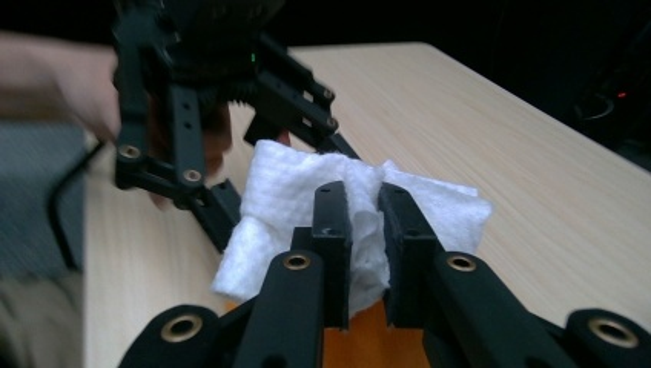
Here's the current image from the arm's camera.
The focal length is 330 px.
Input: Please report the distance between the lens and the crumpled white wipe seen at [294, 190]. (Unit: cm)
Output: Looks like 9.6 centimeters.
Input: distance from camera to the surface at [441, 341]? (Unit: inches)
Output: The surface at [441, 341] sits about 2.5 inches away.
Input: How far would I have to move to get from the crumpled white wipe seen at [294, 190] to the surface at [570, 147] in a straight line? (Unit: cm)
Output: They're about 48.3 centimeters apart.
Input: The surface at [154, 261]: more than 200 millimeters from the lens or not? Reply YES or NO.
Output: YES
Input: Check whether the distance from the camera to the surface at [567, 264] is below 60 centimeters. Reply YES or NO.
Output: YES
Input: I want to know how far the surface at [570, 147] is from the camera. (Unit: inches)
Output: Its depth is about 17.4 inches.
